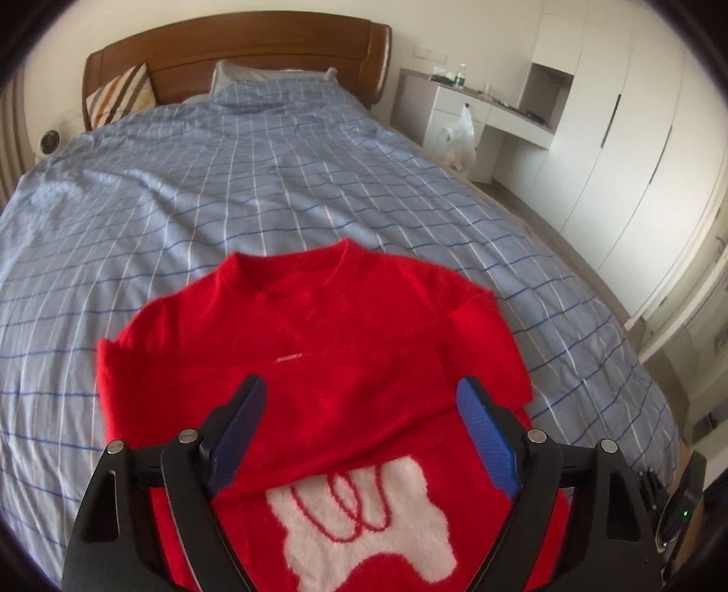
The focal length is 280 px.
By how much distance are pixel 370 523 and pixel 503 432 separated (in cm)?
14.0

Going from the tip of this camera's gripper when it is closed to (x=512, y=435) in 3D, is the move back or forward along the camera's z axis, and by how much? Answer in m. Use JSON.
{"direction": "back", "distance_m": 0.061}

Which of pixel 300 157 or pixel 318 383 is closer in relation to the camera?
pixel 318 383

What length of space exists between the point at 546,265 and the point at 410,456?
372 millimetres

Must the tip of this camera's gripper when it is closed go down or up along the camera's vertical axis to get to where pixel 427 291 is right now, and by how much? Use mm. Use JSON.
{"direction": "up", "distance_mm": 46}

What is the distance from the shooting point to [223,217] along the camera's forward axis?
0.358 meters

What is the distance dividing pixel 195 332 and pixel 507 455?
0.259 metres

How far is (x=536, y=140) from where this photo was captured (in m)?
1.491

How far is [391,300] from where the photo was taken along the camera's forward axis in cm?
29.2

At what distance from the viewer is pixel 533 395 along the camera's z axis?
9.74 inches

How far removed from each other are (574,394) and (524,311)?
133 millimetres

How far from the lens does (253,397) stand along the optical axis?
0.096 metres

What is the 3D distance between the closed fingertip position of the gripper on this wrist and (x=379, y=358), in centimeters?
10.8

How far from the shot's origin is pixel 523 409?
0.230 metres

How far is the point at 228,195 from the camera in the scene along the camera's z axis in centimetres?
40.6

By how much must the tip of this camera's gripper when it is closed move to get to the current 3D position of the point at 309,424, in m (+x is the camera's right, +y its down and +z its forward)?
(-0.036, 0.054, 0.058)

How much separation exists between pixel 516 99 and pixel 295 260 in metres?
2.534

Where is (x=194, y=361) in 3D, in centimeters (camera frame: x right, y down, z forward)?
(-14.6, 5.2, 21.2)

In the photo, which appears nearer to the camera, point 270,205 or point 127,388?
point 127,388

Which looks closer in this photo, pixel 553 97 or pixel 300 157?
pixel 300 157

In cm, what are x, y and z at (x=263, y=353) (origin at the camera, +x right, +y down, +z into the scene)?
(-8.4, 4.5, 23.3)

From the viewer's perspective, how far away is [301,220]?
369 millimetres

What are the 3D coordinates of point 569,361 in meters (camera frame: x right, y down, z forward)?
(0.276, 0.079, 0.288)

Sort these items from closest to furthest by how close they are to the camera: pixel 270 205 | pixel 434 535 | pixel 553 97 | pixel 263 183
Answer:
pixel 434 535, pixel 270 205, pixel 263 183, pixel 553 97

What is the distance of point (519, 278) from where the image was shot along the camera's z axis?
0.367 m

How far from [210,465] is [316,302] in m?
0.223

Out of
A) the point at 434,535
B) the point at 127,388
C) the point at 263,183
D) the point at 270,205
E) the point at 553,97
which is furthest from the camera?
the point at 553,97
